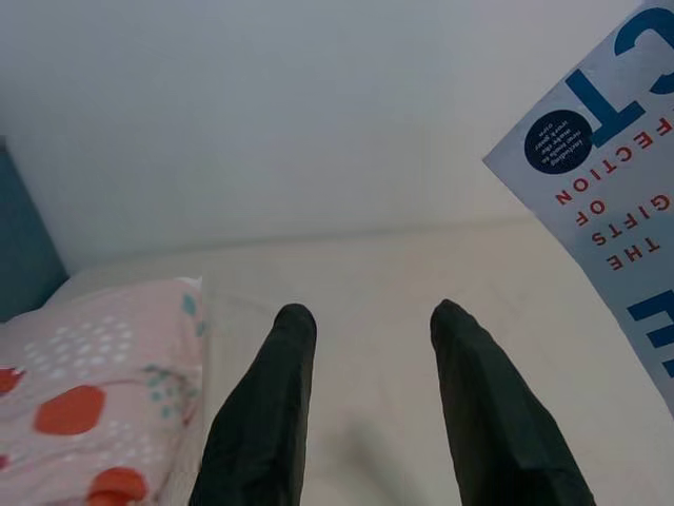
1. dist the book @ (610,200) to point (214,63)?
0.796 meters
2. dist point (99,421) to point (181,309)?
0.232 meters
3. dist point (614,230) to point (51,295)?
1.033 meters
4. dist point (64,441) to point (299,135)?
0.670 meters
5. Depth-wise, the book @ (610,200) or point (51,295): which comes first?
the book @ (610,200)
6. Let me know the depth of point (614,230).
0.245 meters
